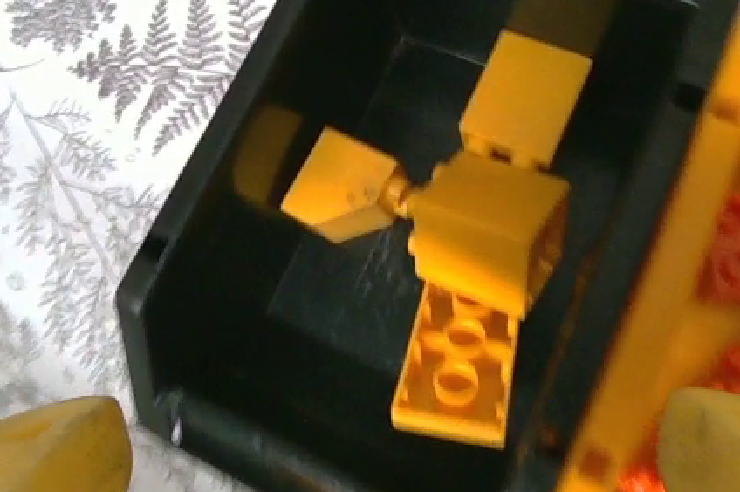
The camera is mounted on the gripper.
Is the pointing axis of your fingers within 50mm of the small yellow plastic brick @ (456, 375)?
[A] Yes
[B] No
B
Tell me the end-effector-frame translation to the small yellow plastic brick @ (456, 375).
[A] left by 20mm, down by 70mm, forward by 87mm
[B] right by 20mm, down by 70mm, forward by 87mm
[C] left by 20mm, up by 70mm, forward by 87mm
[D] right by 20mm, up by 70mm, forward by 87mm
B
